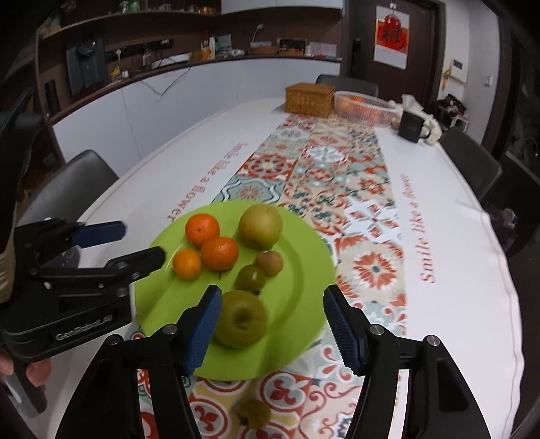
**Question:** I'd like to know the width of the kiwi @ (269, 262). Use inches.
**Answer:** 1.0 inches.

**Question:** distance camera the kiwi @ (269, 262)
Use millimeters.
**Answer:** 207 millimeters.

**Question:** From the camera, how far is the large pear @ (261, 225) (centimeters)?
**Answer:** 21.8 centimeters.

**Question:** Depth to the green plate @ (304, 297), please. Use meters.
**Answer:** 0.194 meters.

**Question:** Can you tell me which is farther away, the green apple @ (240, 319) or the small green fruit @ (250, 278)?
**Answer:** The small green fruit.

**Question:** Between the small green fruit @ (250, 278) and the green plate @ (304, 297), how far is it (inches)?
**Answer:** 2.2 inches.

